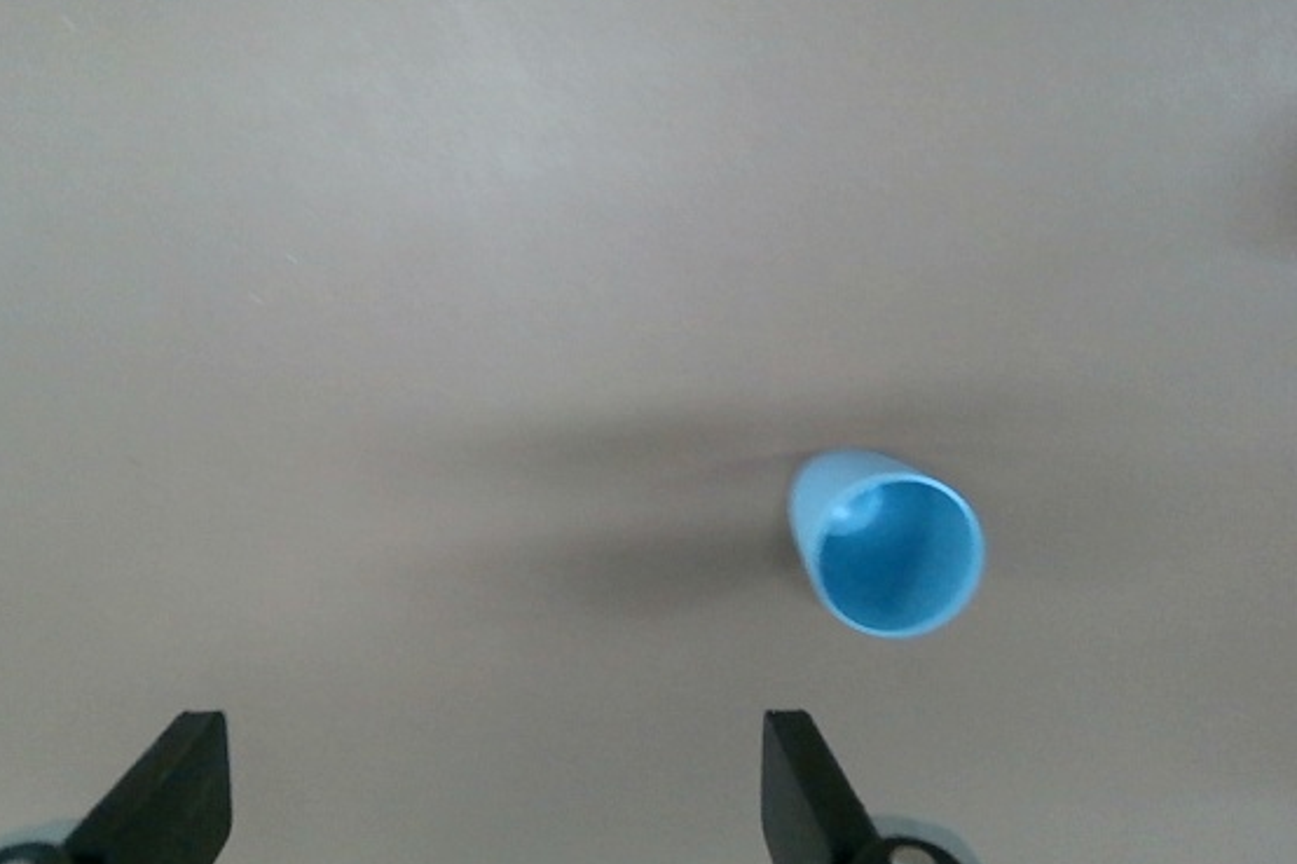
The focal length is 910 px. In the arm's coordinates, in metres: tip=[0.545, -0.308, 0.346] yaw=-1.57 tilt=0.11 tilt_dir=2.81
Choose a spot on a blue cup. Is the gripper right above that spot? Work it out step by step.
Blue cup: at (888, 539)
Where the gripper would land: (559, 376)
Gap right in the picture ≈ 0.182 m
Gap up in the picture ≈ -0.091 m
Picture right, in the arm's axes = (cos(yaw), sin(yaw)) = (cos(-1.57), sin(-1.57)) = (0.001, -1.000)
Picture up, in the arm's axes = (-sin(yaw), cos(yaw)) = (1.000, 0.001)
Move = gap right * picture right + gap up * picture up = 0.182 * (0.001, -1.000) + (-0.091) * (1.000, 0.001) = (-0.091, -0.182) m
Goal = tip + move = (0.545, -0.308) + (-0.091, -0.182) = (0.454, -0.490) m
Distance to move = sqrt((-0.091)^2 + (-0.182)^2) = 0.203 m
Lined up (within 0.02 m)? 0.203 >= 0.02, so no
